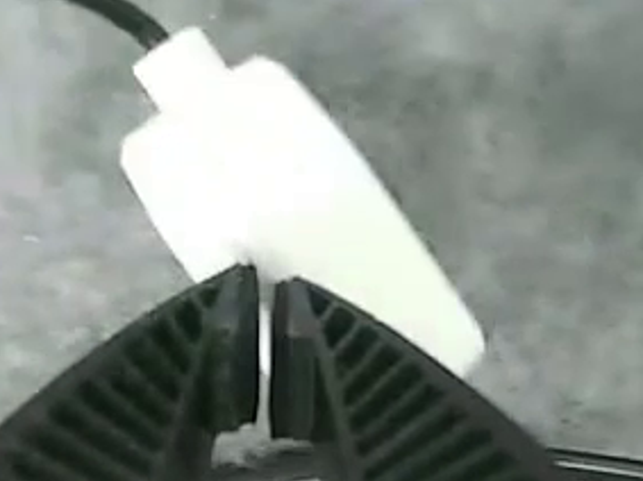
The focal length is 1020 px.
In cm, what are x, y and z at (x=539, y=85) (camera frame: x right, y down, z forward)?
(3.2, -2.3, 14.7)

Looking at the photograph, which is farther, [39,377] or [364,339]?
[39,377]

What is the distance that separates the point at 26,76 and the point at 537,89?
0.243 ft

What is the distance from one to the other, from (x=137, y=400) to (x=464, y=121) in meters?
0.066

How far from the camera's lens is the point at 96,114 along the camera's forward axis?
0.149 meters

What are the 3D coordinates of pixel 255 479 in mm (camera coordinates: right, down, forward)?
(-10, 37, 165)

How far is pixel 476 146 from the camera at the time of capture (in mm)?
150

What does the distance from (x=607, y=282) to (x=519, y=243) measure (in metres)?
0.015

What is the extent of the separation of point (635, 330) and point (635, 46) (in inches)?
1.71

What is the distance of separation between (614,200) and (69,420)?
0.285ft

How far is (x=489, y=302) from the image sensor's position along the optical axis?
15.7 cm

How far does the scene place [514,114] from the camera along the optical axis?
148 mm

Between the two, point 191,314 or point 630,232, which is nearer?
point 191,314

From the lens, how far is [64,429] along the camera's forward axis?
101 mm

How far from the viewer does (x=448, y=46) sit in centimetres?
14.5

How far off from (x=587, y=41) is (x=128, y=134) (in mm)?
68

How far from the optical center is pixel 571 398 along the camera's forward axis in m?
0.161

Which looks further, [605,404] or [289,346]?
[605,404]

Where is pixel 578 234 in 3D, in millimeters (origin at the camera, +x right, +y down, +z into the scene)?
(38, -1, 153)

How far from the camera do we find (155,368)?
113 mm

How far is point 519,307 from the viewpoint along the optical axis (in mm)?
157
